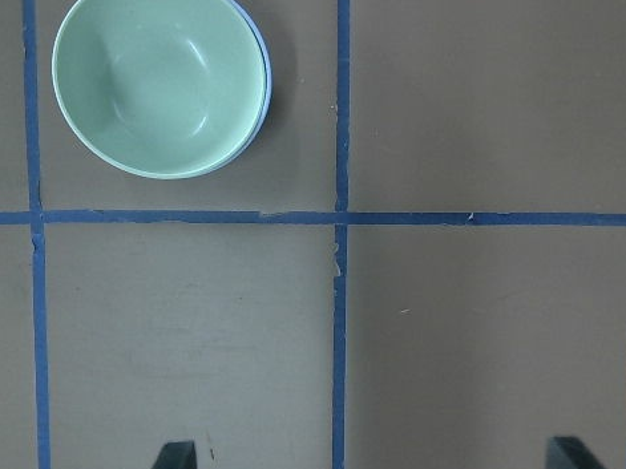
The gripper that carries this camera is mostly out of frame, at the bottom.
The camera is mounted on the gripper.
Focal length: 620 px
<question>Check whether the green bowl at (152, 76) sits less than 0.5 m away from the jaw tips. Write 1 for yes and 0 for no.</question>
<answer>1</answer>
